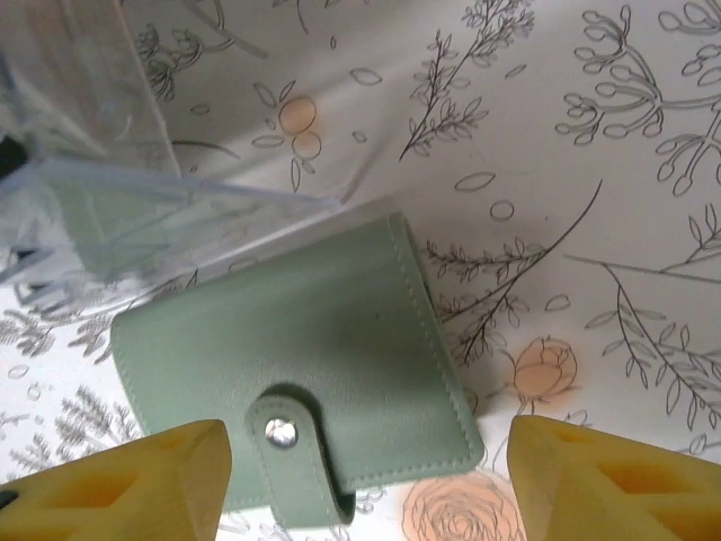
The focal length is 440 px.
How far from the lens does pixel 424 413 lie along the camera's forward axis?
11.6 centimetres

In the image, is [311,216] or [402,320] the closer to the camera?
[402,320]

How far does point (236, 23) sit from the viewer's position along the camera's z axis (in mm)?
139

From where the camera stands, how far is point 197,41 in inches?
5.64

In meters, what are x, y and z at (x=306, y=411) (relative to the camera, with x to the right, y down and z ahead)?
(-0.016, 0.039, 0.122)

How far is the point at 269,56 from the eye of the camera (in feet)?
0.450

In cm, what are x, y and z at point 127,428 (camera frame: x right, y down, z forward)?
(-9.1, 6.1, 16.8)

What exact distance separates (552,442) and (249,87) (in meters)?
0.129

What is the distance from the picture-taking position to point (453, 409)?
4.49 inches

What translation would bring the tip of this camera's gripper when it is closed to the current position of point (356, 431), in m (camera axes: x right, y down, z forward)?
(-0.003, 0.009, 0.028)

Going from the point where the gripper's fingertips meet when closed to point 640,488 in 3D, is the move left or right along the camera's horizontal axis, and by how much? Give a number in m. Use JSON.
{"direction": "right", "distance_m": 0.045}

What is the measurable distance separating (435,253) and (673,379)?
71 mm

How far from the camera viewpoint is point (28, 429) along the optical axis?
0.601 feet

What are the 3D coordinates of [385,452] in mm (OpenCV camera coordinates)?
(6, 50, 121)

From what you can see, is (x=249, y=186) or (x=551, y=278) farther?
(x=249, y=186)

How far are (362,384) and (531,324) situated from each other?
1.99 inches

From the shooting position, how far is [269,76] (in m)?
0.138

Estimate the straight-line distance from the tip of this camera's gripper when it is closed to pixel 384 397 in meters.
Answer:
0.026

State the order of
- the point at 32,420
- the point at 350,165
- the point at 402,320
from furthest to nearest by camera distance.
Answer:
1. the point at 32,420
2. the point at 350,165
3. the point at 402,320

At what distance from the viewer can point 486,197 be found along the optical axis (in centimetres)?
12.4

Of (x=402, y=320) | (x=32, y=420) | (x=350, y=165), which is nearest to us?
(x=402, y=320)

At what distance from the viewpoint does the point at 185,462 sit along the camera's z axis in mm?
73

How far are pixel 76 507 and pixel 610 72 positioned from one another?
0.146 metres

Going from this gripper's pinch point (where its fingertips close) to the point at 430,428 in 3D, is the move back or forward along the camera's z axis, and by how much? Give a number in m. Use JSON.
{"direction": "forward", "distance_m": 0.023}

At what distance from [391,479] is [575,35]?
0.423 feet

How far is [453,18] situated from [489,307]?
8.1cm

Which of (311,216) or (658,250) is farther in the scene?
(311,216)
